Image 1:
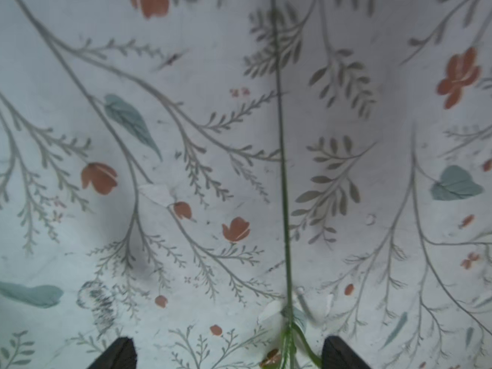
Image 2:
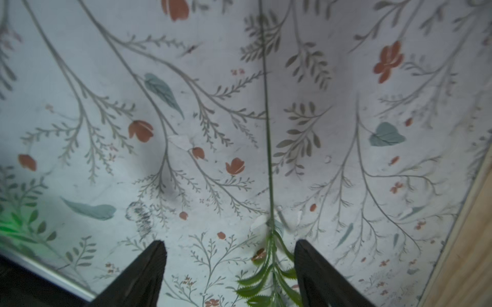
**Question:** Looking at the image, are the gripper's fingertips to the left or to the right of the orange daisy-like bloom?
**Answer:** Left.

